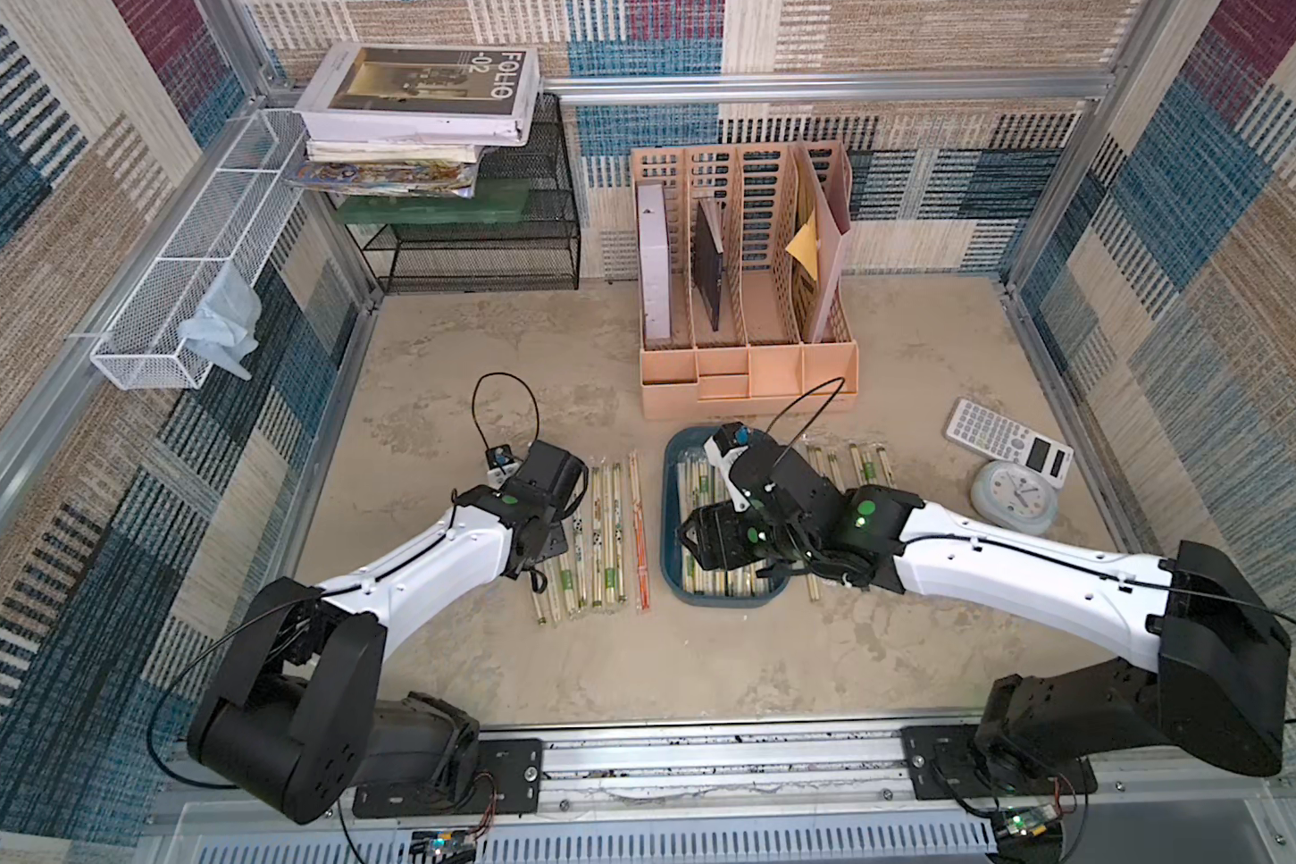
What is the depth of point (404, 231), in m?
1.18
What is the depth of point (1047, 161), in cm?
109.8
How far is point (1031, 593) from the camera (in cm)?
48.6
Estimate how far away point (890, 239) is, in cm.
121.9
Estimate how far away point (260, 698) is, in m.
0.45
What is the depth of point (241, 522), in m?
0.90
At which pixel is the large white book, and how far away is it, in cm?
(436, 94), 85.0 cm
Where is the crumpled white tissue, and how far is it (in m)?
(221, 331), 0.673 m
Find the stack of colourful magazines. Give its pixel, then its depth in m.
(384, 169), 0.842 m
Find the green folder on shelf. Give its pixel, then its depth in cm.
(484, 207), 96.4 cm
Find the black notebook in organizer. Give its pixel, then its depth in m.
(706, 247), 1.039 m
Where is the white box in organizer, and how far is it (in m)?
(652, 205), 1.048 m
